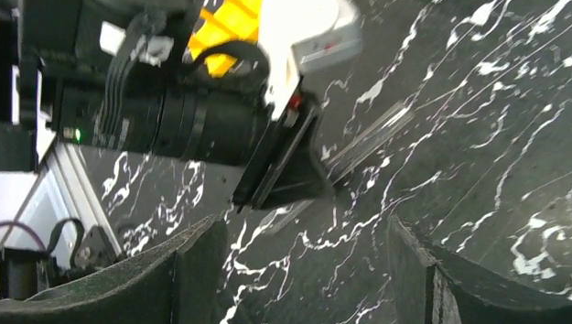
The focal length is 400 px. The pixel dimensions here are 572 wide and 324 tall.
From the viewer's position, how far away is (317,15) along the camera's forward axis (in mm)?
216

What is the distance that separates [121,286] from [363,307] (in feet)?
0.88

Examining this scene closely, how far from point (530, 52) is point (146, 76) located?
26.6 centimetres

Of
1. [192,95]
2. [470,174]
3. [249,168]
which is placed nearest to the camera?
[192,95]

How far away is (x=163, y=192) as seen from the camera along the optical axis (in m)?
0.51

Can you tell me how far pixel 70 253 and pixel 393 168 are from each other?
1.620 ft

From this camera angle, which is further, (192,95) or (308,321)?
(308,321)

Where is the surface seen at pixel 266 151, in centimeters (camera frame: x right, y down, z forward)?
(-1.2, -0.6, 25.7)

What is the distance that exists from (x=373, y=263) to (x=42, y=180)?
0.64 metres

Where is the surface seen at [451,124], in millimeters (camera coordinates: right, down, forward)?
(132, -30, 307)

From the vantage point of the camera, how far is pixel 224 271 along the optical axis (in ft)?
1.37

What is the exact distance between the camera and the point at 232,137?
0.832 feet

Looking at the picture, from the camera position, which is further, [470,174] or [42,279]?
[42,279]

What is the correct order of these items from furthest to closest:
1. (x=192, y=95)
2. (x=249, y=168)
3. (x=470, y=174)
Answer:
(x=470, y=174) → (x=249, y=168) → (x=192, y=95)

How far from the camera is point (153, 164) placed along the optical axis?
1.759ft

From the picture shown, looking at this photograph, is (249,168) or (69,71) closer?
(69,71)

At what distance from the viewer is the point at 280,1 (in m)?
0.22

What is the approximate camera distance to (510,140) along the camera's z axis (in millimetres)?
277

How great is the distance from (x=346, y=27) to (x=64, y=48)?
13.8 centimetres

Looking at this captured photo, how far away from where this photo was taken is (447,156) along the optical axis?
0.30 m

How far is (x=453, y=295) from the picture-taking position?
0.07m

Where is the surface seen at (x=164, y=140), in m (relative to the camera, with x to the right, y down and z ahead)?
(-0.070, -0.012, 0.240)
